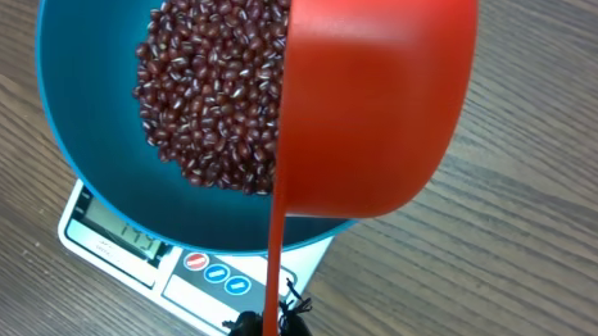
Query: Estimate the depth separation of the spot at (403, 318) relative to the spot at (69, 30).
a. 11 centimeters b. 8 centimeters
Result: b
